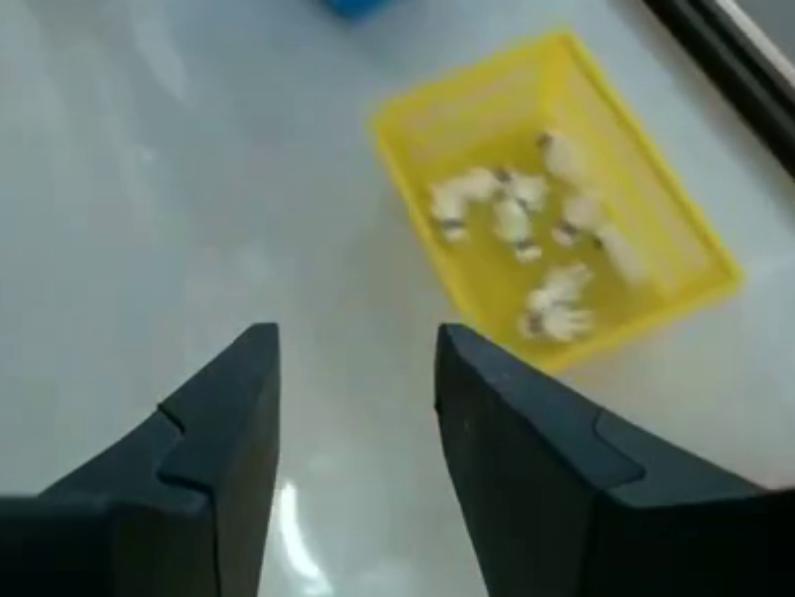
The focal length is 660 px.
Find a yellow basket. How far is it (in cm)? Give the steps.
Location: (465, 122)
Edge pixels: (484, 62), (624, 342)
Apparent span = √((624 - 484)² + (342 - 62)²) = 313 px
Actual span ≈ 15.3 cm
Depth = focal length · actual span / apparent span = 660 · 15.3 / 313 = 32.3 cm
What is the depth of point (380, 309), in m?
0.355
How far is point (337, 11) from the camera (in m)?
0.427
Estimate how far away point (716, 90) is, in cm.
36.1
